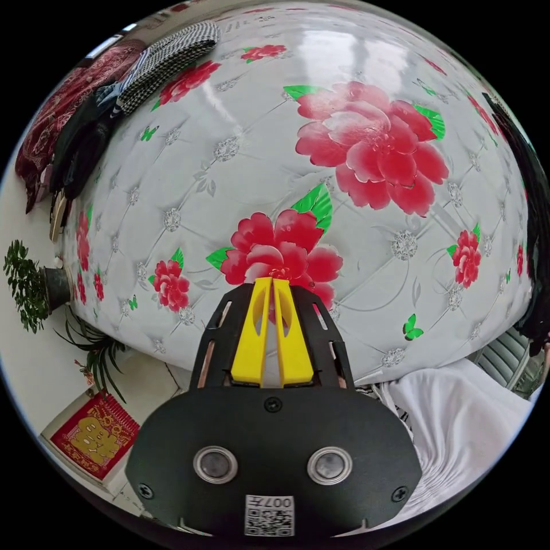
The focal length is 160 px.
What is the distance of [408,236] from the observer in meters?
0.13

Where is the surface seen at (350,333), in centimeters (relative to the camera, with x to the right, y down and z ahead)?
(8.4, 6.1, 16.5)

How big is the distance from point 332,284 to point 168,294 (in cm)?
22.4

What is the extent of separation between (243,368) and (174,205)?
21.5 centimetres

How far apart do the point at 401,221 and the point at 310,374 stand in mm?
168

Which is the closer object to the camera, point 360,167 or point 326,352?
point 326,352

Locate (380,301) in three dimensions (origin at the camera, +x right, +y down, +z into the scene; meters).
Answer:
(0.113, 0.024, 0.152)

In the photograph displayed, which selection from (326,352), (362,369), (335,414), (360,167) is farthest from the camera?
(362,369)

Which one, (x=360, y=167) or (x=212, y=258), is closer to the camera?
(x=360, y=167)

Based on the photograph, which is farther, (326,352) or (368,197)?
(368,197)

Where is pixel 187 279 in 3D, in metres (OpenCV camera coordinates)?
(-0.119, 0.000, 0.194)

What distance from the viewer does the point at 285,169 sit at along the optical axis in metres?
0.14

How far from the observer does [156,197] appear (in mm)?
178

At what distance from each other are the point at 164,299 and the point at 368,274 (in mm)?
274

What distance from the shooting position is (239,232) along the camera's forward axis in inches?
6.59

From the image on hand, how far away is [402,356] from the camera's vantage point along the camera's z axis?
15.7cm

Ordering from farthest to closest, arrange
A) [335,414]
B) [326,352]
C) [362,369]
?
[362,369] > [326,352] > [335,414]

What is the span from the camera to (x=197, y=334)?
0.20 metres

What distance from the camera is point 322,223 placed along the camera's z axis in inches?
5.87

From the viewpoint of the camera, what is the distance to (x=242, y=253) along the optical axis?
0.565 ft

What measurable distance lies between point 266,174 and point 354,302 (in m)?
0.16

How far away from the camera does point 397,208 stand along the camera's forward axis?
0.13 metres

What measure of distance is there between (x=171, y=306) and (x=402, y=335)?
31.6 centimetres
